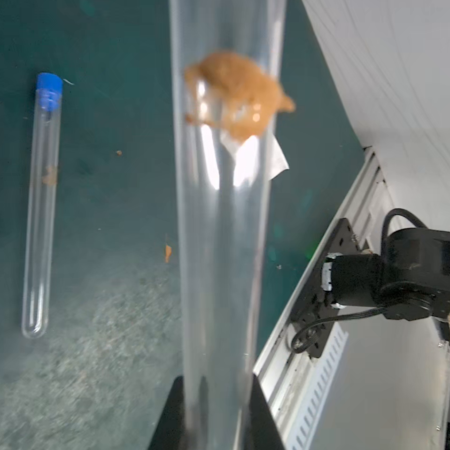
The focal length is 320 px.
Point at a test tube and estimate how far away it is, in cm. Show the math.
Location: (47, 110)
Opposite edges: (33, 337), (50, 73)
Size in the image = sqrt((50 - 33)**2 + (337 - 73)**2) = 265 px
Physical size ~ 16.0 cm
Distance = focal length * physical size / size in the image = 320 * 16.0 / 265 = 19.3 cm
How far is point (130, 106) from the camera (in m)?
0.26
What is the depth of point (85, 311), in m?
0.22
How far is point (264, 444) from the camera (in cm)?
6.4
